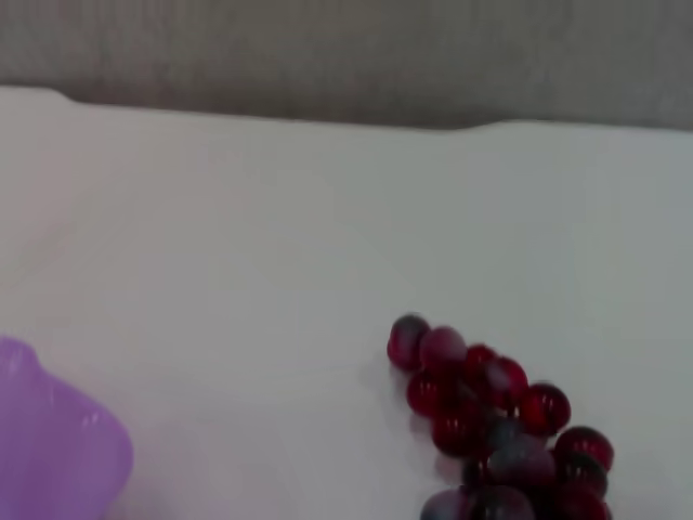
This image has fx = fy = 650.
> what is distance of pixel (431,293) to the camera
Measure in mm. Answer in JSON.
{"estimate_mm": 342}
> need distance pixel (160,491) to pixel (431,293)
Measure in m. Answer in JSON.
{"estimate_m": 0.161}
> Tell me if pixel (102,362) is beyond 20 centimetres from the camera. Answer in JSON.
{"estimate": true}
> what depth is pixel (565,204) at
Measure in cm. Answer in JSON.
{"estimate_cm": 40.3}
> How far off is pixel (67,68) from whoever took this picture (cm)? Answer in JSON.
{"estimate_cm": 58.9}
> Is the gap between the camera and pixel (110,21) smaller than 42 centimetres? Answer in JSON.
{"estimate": false}
